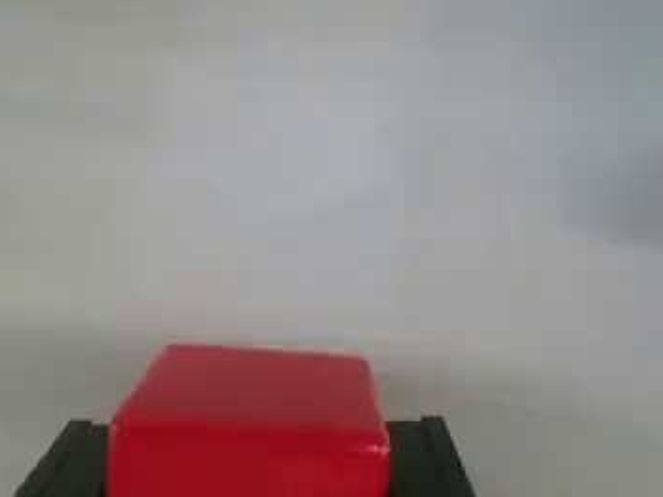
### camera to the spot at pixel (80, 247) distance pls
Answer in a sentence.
The depth of the spot at pixel (80, 247) is 0.252 meters.

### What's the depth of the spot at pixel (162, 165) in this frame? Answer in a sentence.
The picture puts the spot at pixel (162, 165) at a depth of 0.253 meters.

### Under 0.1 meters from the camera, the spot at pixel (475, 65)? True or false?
false

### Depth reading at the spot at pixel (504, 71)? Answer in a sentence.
The spot at pixel (504, 71) appears at a camera distance of 0.256 meters.

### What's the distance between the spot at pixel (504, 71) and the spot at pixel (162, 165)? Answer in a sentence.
The actual distance between the spot at pixel (504, 71) and the spot at pixel (162, 165) is close to 0.124 meters.

